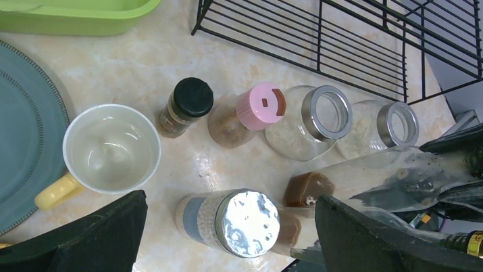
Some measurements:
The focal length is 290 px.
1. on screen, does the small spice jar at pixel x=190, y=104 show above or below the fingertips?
above
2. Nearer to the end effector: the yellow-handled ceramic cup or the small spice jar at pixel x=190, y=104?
small spice jar
